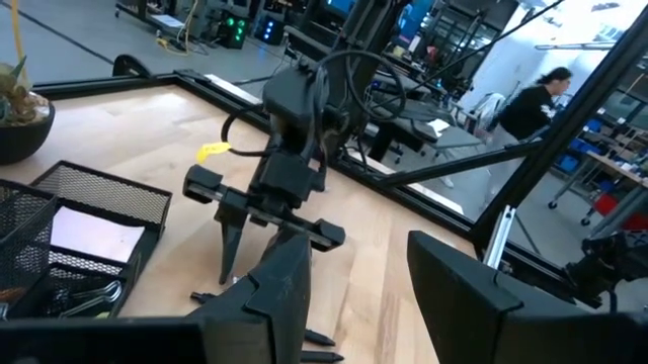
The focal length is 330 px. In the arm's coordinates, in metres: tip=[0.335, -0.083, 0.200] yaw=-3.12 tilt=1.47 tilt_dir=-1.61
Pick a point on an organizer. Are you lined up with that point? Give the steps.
Organizer: at (27, 205)
Spot straight below the gripper: below the image
Offset right in the image: about -0.165 m
Offset up in the image: about 0.094 m
Image right, in the arm's axes = (cos(yaw), sin(yaw)) = (cos(-3.12), sin(-3.12)) = (-1.000, -0.022)
Image up, in the arm's axes = (-sin(yaw), cos(yaw)) = (0.022, -1.000)
Move = offset right * image right + offset up * image up = -0.165 * (-1.000, -0.022) + 0.094 * (0.022, -1.000) = (0.167, -0.090) m
Target = tip + move = (0.335, -0.083) + (0.167, -0.090) = (0.502, -0.173) m
Length of the move = sqrt(0.167^2 + (-0.090)^2) = 0.190 m
Lined up (within 0.02 m)? 0.190 >= 0.02, so no
